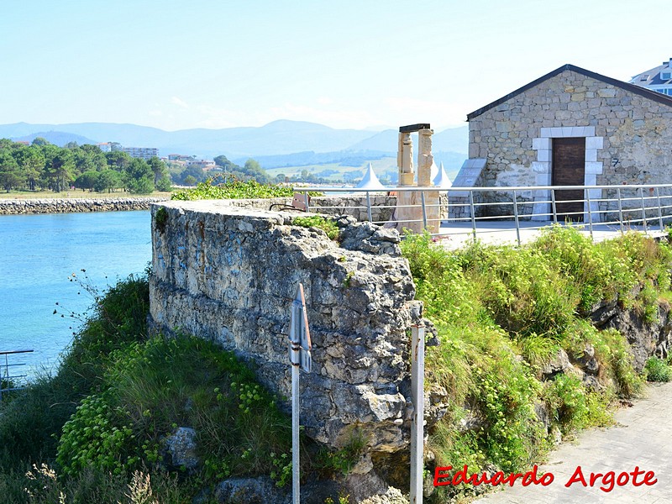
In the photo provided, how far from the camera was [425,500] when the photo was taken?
295 inches

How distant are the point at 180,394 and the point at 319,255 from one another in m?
2.14

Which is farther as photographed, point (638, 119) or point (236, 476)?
point (638, 119)

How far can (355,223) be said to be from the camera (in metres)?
8.18

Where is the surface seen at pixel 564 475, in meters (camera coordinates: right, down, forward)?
(2.49, 2.45, 8.26)

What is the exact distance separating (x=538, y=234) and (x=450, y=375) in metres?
6.68

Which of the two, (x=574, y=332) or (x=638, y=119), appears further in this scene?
(x=638, y=119)

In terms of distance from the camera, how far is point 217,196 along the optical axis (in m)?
13.0

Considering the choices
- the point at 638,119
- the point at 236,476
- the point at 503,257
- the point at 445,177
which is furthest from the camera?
the point at 445,177

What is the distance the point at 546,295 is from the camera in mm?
10156

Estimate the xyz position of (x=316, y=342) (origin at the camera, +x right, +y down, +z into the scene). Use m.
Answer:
(-0.19, 0.85, 7.11)

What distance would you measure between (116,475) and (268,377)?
1.73m

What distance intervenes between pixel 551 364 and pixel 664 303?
14.6ft

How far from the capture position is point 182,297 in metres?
9.45

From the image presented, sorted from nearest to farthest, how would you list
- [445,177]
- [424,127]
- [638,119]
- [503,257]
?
1. [503,257]
2. [424,127]
3. [638,119]
4. [445,177]

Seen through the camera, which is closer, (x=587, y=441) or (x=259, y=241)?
(x=259, y=241)

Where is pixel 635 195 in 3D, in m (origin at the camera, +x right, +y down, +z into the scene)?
(7.16, -1.36, 18.06)

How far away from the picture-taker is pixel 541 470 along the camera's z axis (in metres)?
8.38

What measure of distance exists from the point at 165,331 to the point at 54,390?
1.97 metres

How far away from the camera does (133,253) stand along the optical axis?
1892 inches

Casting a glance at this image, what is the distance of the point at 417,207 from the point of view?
1445cm

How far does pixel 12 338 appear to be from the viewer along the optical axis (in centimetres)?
2656

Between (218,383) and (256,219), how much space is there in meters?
1.77
